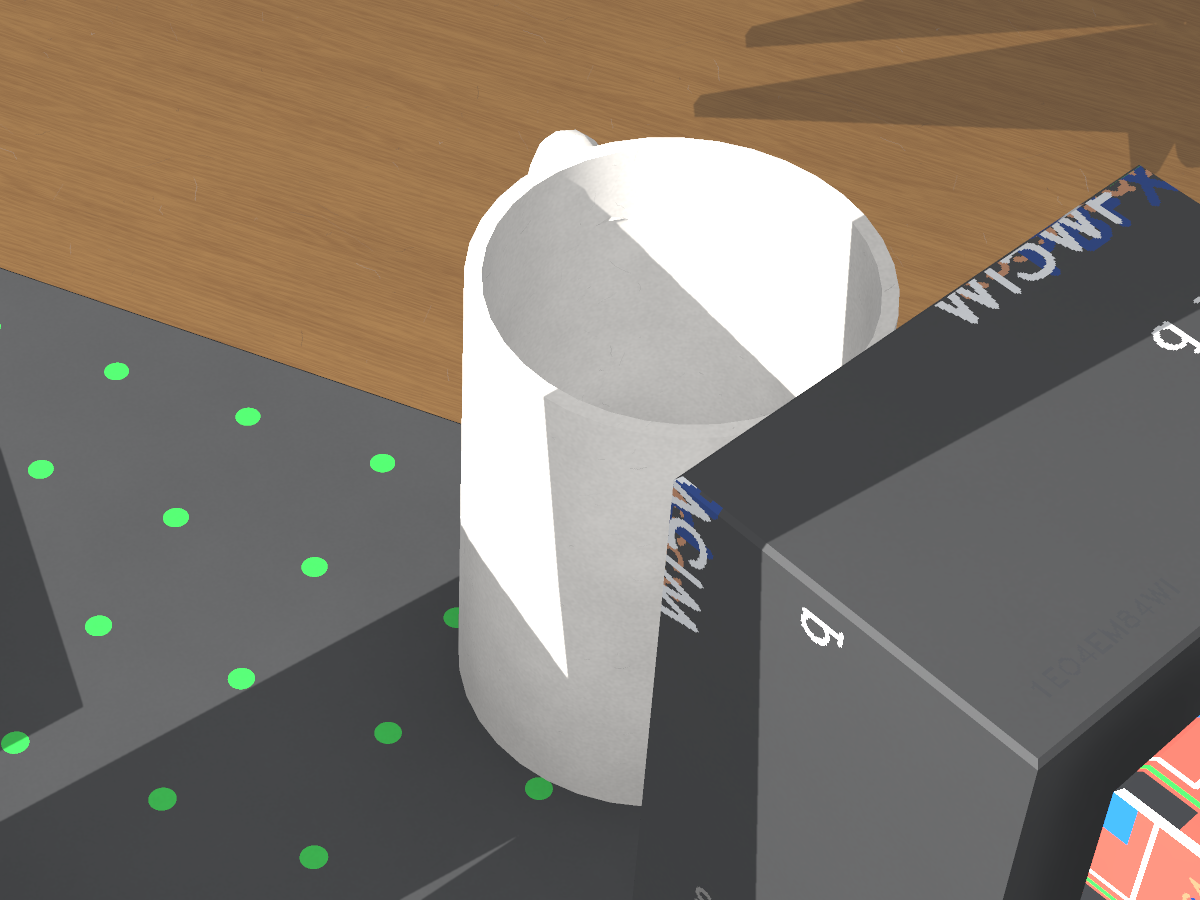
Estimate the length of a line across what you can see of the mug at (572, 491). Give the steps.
Real size ~ 12.0 cm
Edge pixels: (465, 692), (754, 150)
Size in the image = sqrt((754 - 465)**2 + (692 - 150)**2) = 614 px
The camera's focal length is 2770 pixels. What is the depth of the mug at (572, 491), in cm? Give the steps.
Depth = focal length * real size / size in the image = 2770 * 12.0 / 614 = 54.1 cm
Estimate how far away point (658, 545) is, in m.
0.468
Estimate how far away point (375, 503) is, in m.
0.572
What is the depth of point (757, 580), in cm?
35.6
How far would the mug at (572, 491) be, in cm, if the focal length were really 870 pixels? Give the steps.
Depth = focal length * real size / size in the image = 870 * 12.0 / 614 = 17.0 cm
